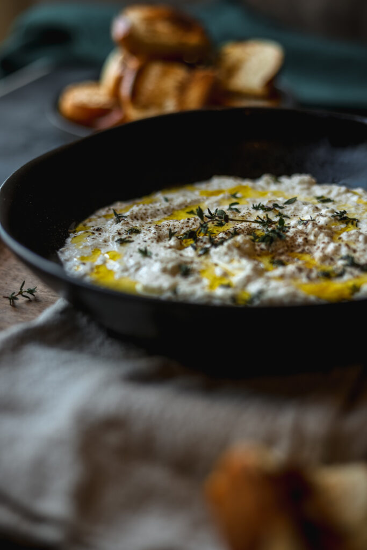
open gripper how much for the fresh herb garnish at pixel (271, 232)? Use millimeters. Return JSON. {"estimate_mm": 21}
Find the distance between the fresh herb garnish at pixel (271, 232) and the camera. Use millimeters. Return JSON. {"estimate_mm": 524}
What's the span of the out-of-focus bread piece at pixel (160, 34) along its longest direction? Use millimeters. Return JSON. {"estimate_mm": 89}
